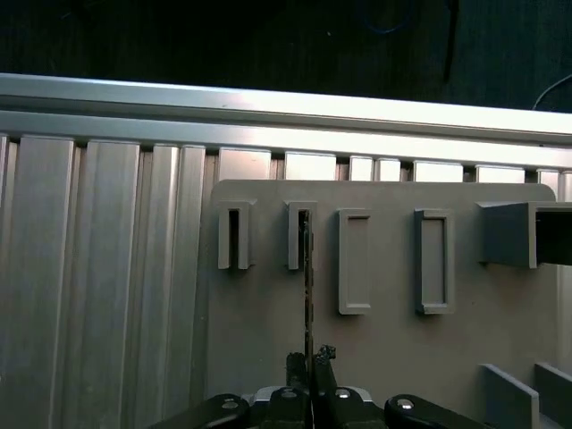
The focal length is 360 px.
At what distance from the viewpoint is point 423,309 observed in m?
0.198

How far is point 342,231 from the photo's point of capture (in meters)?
0.197

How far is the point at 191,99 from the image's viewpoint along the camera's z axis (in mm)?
211

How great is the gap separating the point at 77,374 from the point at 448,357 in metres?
0.218

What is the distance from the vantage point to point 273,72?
3.423 feet

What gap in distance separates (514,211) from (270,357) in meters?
0.154

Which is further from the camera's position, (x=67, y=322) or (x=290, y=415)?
(x=67, y=322)

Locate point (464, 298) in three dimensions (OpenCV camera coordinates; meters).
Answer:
(0.106, 0.047, 0.208)

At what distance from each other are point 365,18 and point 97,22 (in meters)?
0.797

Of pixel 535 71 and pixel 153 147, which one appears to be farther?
pixel 535 71

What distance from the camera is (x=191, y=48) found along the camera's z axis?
104.0cm

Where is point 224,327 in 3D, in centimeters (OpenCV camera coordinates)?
(-3.5, 6.2, 20.4)

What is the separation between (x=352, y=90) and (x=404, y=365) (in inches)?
38.28

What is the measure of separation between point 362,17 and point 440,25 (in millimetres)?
240

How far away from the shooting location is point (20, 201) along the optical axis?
0.676 ft

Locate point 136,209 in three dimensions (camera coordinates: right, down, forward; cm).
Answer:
(-8.8, -0.6, 20.9)

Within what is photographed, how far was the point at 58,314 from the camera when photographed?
8.07 inches

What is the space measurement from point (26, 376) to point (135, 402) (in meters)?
0.065

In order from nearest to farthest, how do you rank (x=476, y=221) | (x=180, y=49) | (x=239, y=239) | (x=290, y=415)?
(x=290, y=415), (x=239, y=239), (x=476, y=221), (x=180, y=49)

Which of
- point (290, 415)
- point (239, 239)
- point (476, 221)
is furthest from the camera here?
point (476, 221)

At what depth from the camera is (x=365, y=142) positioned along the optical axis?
0.215m

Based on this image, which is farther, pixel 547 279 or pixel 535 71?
pixel 535 71

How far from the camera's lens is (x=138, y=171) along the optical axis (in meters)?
0.210
